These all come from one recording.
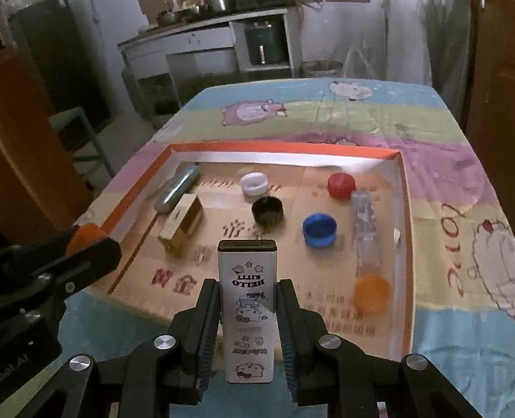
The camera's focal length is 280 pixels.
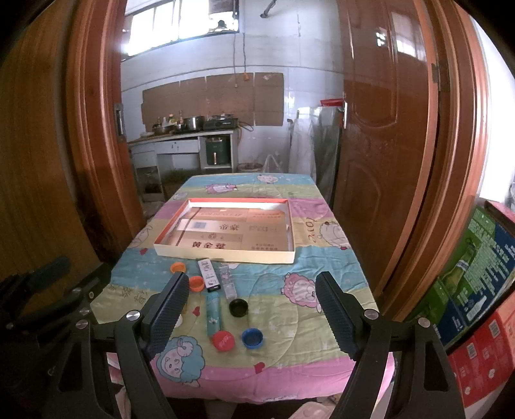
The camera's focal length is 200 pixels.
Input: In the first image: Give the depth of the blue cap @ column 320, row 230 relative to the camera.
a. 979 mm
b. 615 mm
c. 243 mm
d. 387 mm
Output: c. 243 mm
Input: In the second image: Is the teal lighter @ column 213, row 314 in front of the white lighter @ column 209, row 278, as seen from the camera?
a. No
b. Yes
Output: b. Yes
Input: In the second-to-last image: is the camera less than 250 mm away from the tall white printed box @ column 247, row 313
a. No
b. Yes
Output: b. Yes
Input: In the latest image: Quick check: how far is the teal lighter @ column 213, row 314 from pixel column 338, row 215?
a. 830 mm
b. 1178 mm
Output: b. 1178 mm
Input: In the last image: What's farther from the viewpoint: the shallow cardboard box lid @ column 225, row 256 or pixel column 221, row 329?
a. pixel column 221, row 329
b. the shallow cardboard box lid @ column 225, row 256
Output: b. the shallow cardboard box lid @ column 225, row 256
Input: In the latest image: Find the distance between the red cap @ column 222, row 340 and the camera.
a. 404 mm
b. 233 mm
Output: b. 233 mm
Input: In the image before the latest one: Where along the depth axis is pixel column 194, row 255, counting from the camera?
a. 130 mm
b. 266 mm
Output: b. 266 mm
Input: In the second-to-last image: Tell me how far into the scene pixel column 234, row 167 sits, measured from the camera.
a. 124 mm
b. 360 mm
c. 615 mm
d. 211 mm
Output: b. 360 mm
